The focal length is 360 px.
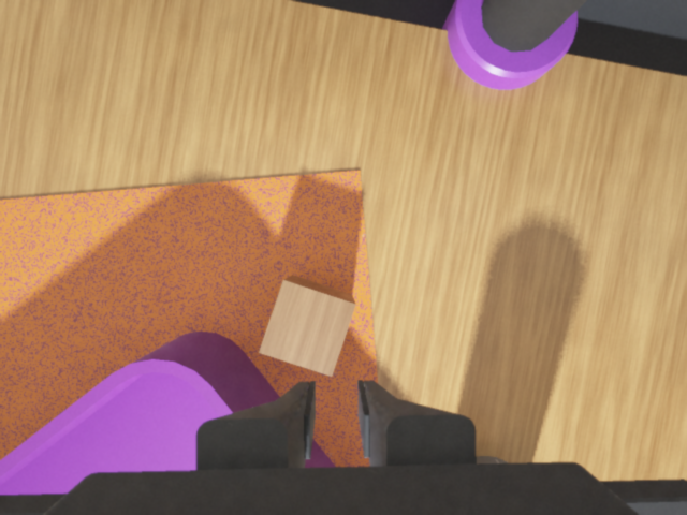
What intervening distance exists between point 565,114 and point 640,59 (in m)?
0.153

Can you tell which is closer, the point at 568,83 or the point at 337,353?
the point at 337,353

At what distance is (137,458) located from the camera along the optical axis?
0.280 m

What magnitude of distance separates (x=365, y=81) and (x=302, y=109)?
0.177 ft

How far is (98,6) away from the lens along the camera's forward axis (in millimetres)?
277

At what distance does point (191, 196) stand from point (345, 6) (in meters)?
0.239

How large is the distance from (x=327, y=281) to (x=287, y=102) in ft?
0.466

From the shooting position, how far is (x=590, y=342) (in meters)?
0.291

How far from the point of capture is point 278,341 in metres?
0.234

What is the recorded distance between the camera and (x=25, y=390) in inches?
11.02

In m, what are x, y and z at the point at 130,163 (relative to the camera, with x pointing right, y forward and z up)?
(-0.164, 0.280, 0.072)

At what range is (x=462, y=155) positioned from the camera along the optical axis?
11.24 inches

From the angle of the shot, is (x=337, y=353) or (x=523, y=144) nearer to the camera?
(x=337, y=353)

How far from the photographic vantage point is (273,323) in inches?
9.20

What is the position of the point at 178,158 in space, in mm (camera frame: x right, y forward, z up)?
(-127, 281, 76)

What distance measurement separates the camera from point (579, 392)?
29.1 cm

